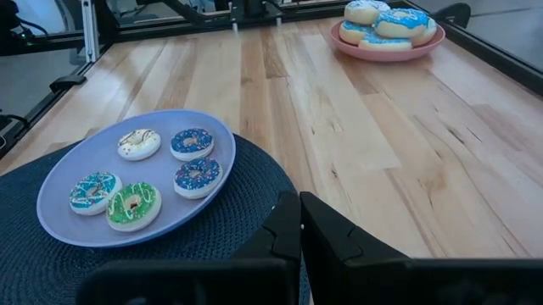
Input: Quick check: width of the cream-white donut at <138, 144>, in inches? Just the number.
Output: 2
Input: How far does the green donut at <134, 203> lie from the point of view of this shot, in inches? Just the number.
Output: 10
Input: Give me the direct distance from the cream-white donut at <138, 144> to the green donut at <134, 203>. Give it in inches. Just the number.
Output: 4
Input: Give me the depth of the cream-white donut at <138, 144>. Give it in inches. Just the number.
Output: 13
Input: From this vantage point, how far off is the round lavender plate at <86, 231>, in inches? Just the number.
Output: 10
